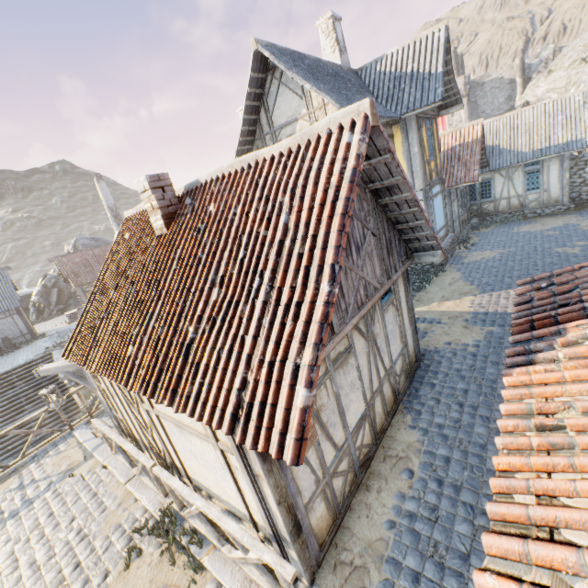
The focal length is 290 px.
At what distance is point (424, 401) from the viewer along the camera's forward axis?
684cm

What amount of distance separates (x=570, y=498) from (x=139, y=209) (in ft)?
30.8

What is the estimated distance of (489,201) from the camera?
1998 centimetres

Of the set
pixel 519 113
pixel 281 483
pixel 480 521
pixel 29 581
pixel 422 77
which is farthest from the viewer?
pixel 519 113

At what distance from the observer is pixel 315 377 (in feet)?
9.47

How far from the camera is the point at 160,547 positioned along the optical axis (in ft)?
17.5

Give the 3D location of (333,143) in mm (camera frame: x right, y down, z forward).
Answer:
(529, -2035, 3982)

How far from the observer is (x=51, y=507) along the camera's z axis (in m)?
6.88

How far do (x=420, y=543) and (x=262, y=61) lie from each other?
13115 millimetres

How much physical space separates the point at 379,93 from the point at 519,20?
92700mm

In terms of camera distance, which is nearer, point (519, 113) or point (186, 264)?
point (186, 264)

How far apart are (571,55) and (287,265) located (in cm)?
5582

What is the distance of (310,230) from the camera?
3707 mm

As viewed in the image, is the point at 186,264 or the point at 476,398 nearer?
the point at 186,264

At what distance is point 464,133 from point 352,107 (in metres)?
17.3

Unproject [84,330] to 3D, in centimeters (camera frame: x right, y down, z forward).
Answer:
(-514, 89, 723)

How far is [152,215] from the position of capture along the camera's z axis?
6.48m

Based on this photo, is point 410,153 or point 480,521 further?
point 410,153

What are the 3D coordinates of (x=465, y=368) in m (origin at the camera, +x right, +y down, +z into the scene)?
(4.37, 1.91, 7.50)

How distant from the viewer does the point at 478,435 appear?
5.70 meters

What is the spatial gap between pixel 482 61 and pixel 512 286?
88.0m

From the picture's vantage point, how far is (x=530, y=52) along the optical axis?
6197cm

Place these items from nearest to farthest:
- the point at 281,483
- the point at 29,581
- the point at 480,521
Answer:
the point at 281,483
the point at 480,521
the point at 29,581
